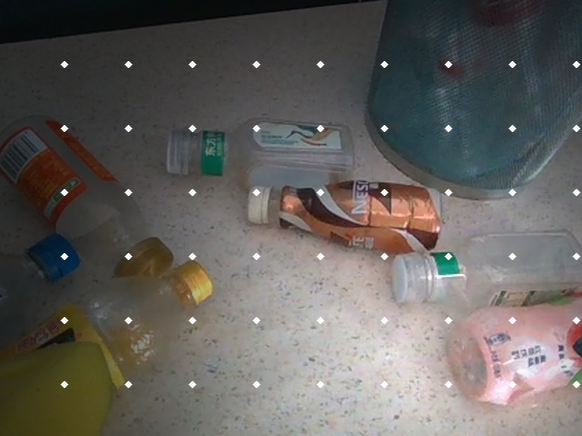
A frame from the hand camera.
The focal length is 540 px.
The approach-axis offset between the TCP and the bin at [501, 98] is 387 millimetres.
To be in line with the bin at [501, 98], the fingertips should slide 113 millimetres to the right.
